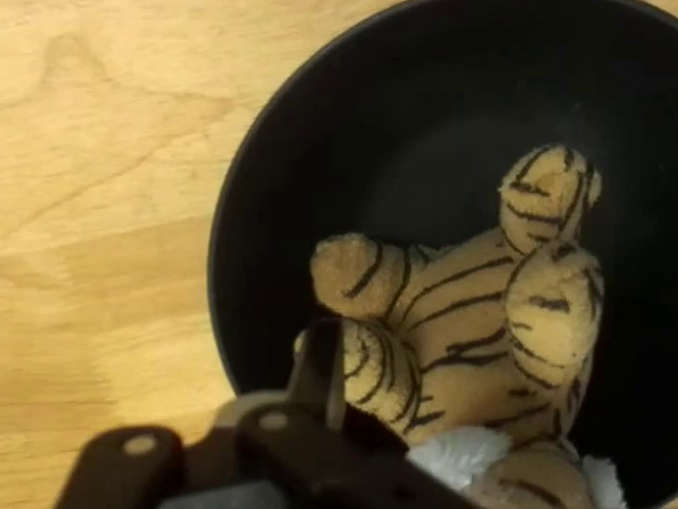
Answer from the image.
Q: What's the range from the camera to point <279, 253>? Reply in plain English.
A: From the lens, point <279, 253> is about 25.2cm away.
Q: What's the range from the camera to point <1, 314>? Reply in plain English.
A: From the lens, point <1, 314> is about 30.1cm away.
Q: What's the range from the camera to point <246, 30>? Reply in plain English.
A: From the lens, point <246, 30> is about 26.1cm away.
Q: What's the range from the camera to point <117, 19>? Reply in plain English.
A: From the lens, point <117, 19> is about 26.5cm away.
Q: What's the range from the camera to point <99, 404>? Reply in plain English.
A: From the lens, point <99, 404> is about 30.8cm away.
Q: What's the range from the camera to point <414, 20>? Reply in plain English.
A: From the lens, point <414, 20> is about 20.4cm away.
